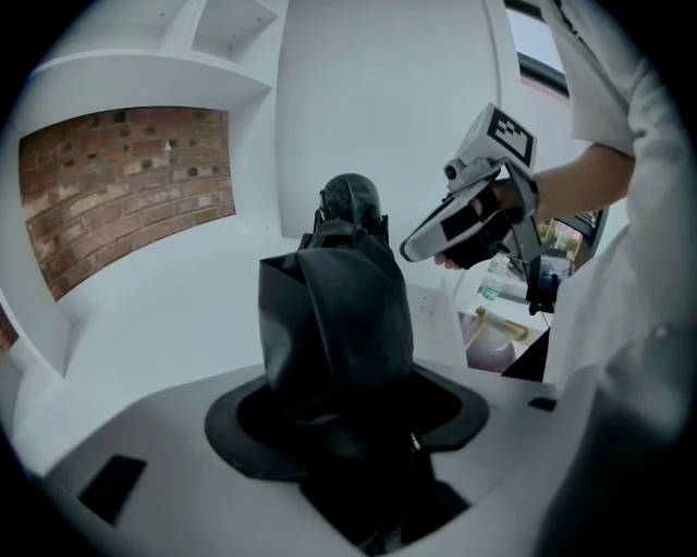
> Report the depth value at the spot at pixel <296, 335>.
2.5 in
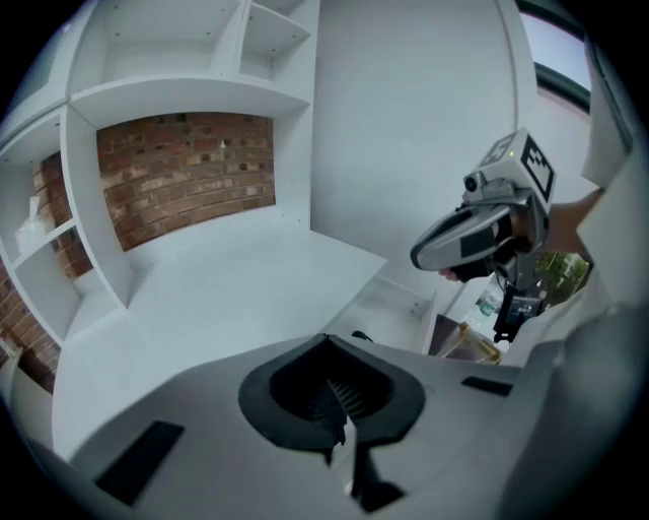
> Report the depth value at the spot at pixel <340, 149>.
30.3 in
